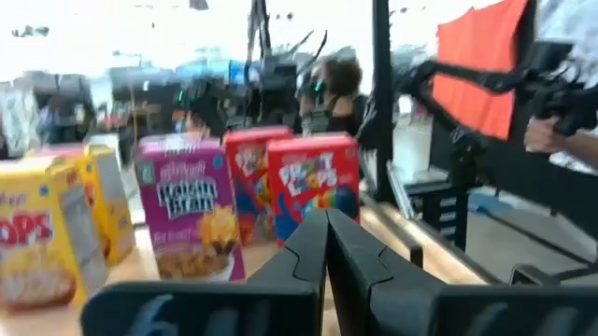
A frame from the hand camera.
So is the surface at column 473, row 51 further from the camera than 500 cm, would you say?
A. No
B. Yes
A. No
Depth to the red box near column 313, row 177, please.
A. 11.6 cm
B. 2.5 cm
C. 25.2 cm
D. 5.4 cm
C. 25.2 cm
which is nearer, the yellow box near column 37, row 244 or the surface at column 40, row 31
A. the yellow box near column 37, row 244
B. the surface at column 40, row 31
A. the yellow box near column 37, row 244
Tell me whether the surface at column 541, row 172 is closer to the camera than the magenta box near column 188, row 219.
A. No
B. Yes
A. No
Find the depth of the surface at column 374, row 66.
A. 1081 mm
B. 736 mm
B. 736 mm
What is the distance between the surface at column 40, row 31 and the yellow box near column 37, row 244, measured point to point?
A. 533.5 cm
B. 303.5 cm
A. 533.5 cm
